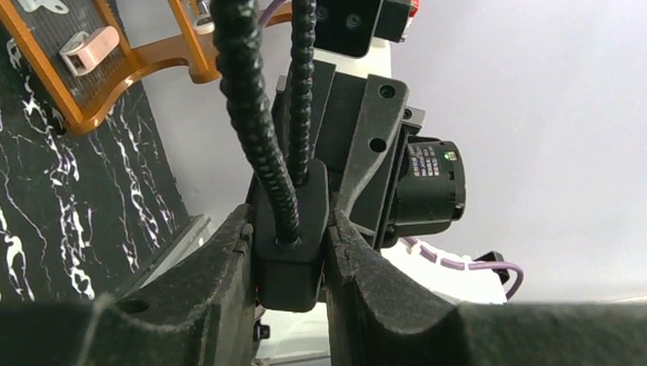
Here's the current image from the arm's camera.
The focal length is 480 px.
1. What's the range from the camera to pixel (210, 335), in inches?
2.7 in
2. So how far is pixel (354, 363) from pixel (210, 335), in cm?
2.5 cm
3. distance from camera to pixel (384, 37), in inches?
10.4 in
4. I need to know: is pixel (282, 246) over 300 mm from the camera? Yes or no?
No
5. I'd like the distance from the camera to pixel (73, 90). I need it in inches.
18.9 in
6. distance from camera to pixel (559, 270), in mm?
801 mm
